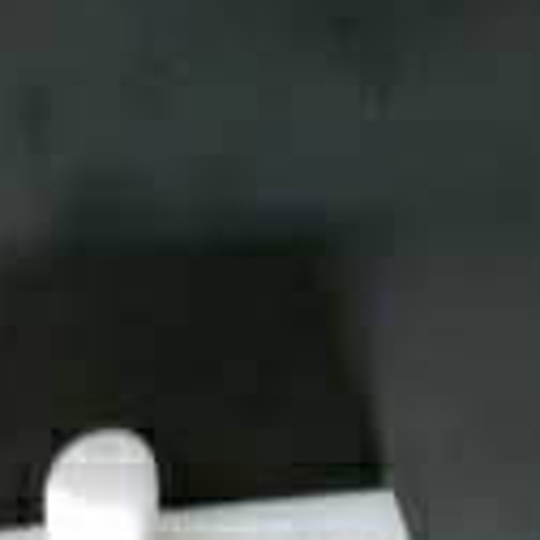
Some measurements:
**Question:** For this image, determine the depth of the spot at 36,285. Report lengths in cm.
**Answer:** Roughly 13.2 centimetres

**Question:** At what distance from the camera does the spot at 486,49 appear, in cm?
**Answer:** Roughly 13.4 centimetres

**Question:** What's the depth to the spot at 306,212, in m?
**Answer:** Roughly 0.136 metres

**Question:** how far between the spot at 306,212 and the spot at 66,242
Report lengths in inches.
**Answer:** Roughly 1.9 inches

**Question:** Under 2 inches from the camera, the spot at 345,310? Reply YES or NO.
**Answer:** NO

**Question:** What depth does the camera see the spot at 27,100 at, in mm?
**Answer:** Roughly 126 millimetres

